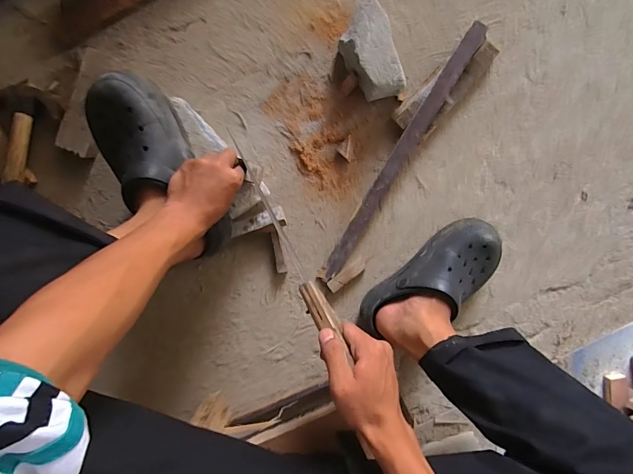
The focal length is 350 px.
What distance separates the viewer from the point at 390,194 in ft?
2.099

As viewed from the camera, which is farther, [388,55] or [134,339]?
[134,339]

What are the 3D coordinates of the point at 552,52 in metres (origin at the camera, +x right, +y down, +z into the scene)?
(0.415, -0.324, 0.606)

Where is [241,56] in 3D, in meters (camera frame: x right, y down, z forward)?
(-0.129, -0.314, 0.613)

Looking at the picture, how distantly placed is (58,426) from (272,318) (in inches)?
18.66

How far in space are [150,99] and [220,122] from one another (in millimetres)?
179

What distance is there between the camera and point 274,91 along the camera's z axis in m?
0.620

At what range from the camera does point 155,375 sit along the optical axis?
2.189 feet

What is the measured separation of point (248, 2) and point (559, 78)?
0.562m

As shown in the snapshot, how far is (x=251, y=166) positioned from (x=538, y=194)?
0.516 meters

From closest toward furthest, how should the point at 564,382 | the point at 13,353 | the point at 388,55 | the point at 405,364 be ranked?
1. the point at 13,353
2. the point at 564,382
3. the point at 388,55
4. the point at 405,364

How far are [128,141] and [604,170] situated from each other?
78.9 centimetres

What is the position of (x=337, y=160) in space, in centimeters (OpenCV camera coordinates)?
(3.9, -13.8, 63.2)

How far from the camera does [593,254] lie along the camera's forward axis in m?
0.654

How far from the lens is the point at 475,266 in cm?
58.0

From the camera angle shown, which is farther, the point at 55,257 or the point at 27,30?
the point at 27,30

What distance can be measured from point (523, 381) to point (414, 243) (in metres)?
0.285

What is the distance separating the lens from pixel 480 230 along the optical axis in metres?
0.571

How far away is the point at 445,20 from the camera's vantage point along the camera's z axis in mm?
607

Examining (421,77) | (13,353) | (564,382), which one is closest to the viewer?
(13,353)

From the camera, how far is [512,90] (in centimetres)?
62.0

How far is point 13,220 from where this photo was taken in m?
0.338
